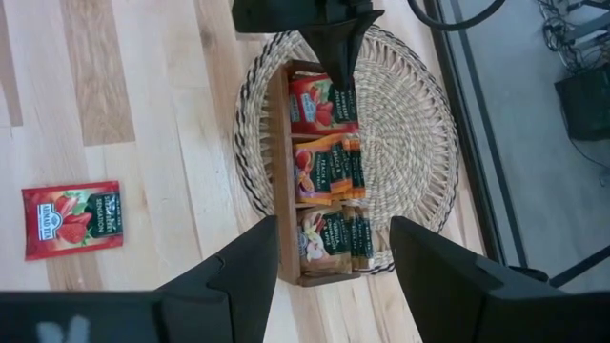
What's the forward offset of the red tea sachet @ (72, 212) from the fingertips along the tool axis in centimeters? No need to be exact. 16 cm
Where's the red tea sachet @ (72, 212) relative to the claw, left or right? left
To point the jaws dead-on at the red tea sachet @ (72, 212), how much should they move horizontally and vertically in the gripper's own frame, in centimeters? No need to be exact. left 23 cm and down 8 cm
